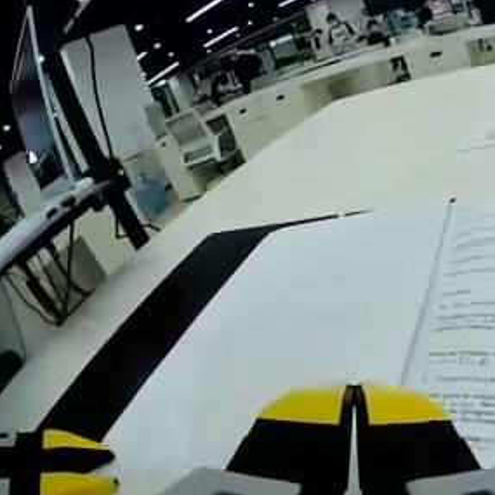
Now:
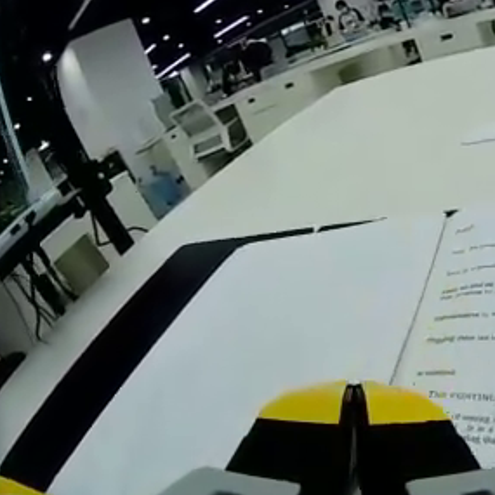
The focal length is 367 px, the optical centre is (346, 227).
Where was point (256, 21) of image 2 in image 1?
[245, 33]
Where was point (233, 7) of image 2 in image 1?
[224, 18]
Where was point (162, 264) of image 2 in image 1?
[192, 250]
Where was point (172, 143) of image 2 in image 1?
[162, 151]
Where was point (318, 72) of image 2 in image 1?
[309, 85]
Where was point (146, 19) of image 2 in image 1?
[140, 26]
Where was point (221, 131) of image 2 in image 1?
[212, 140]
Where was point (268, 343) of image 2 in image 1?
[316, 294]
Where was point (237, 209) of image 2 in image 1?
[258, 203]
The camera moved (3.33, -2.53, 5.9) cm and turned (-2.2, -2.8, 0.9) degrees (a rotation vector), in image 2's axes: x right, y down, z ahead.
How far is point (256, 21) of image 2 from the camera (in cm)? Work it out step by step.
In image 1: (245, 33)
Lens distortion: too large to triangulate
Depth ~ 519.1 cm
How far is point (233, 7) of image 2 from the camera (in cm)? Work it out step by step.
In image 1: (224, 18)
Lens distortion: too large to triangulate
Depth ~ 495.7 cm
